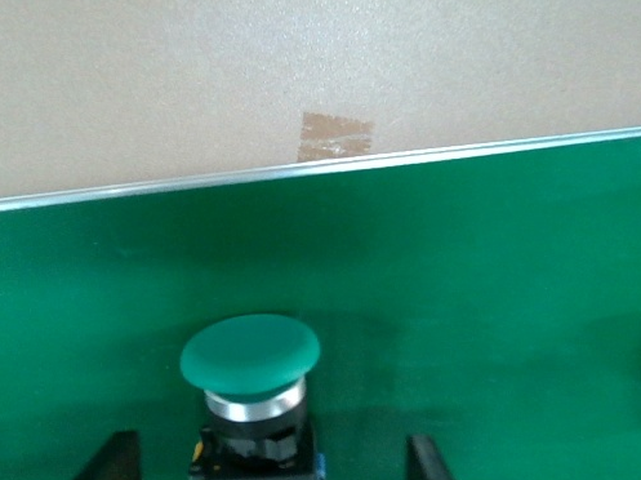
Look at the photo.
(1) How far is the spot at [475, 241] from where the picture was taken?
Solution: 150 mm.
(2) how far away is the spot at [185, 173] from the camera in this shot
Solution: 211 mm.
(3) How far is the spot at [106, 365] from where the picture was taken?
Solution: 152 mm.
